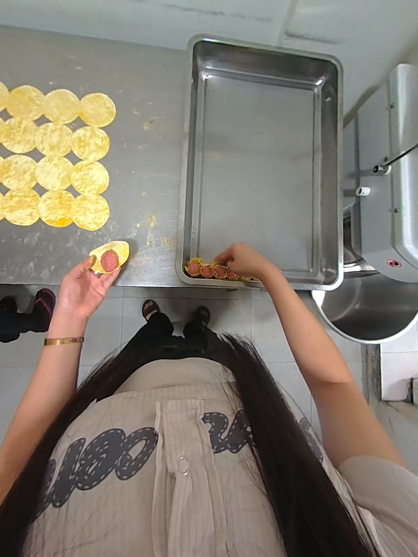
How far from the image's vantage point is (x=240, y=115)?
1.769 ft

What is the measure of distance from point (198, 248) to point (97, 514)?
1.430 feet

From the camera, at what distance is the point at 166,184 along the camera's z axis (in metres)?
0.497

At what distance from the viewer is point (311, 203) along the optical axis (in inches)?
20.99

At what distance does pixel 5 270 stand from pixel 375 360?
5.756ft

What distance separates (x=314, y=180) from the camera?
1.774ft

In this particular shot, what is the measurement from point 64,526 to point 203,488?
8.3 centimetres

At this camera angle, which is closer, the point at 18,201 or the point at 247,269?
the point at 247,269

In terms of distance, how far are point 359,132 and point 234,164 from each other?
412mm

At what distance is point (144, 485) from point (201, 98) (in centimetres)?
70.6

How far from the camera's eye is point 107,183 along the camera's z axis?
48.7 cm

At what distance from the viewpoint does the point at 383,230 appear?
0.528 meters

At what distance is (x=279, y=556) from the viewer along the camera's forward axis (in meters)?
0.115

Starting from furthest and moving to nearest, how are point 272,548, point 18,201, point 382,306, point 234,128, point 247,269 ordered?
point 382,306 → point 234,128 → point 18,201 → point 247,269 → point 272,548

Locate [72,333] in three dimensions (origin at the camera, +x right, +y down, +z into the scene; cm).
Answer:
(-23.1, 9.2, 35.0)

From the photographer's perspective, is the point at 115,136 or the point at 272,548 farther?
the point at 115,136

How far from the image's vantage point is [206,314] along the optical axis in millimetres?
1258

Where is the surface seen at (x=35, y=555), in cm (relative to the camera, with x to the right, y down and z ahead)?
(-9.6, 15.3, 11.4)

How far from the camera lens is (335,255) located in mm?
492

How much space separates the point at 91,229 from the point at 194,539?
0.514 m

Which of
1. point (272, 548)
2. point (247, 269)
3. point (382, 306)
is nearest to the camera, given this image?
point (272, 548)

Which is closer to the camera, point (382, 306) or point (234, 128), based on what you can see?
point (234, 128)

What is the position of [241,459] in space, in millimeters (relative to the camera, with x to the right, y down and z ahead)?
(24, 132, 151)
